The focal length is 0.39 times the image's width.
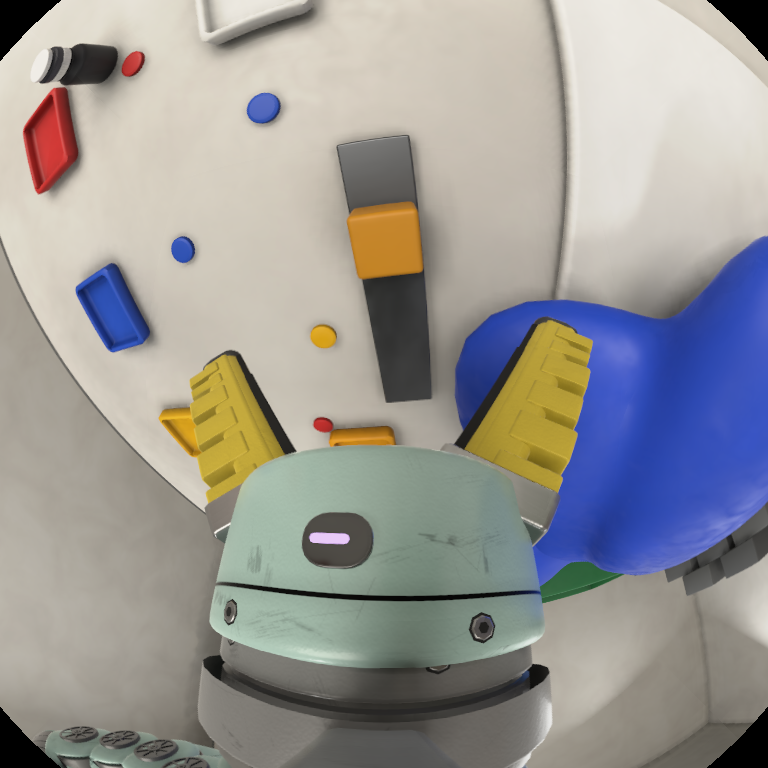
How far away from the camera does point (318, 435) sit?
16.81 inches

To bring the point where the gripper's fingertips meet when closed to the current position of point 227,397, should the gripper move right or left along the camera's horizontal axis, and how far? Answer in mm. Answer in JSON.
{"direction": "left", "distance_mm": 50}

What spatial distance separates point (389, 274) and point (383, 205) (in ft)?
0.18

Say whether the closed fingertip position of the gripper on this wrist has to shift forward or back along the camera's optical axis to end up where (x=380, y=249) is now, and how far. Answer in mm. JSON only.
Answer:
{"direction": "forward", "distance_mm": 81}

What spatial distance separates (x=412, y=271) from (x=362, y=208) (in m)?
0.06

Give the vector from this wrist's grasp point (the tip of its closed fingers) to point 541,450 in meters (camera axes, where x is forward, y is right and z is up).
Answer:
(-0.058, 0.035, -0.024)

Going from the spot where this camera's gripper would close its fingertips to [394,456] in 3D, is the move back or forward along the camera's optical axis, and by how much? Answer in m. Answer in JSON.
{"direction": "back", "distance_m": 0.073}

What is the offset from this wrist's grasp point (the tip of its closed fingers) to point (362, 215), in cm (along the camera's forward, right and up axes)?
(6.6, -1.5, 10.6)

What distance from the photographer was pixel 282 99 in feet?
0.50

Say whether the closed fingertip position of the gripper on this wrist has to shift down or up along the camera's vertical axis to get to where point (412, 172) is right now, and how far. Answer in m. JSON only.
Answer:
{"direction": "up", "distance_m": 0.153}

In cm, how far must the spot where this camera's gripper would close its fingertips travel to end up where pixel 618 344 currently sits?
16.3

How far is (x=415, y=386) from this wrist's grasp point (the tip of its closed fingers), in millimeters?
229

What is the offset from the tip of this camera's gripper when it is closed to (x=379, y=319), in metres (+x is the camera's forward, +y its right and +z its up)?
(0.167, -0.004, 0.053)

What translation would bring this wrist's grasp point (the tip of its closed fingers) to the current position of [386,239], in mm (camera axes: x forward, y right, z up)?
(76, 2, 92)

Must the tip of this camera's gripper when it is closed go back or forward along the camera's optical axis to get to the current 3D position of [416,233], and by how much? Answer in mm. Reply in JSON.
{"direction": "forward", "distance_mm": 73}

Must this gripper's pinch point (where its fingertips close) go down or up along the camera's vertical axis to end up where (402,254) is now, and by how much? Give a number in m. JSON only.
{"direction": "up", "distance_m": 0.083}

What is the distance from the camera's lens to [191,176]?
0.19m

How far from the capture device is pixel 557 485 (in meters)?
0.05

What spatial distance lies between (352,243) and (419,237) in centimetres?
4.7

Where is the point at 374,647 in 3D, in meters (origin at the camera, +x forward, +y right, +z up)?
(0.025, -0.001, -0.030)
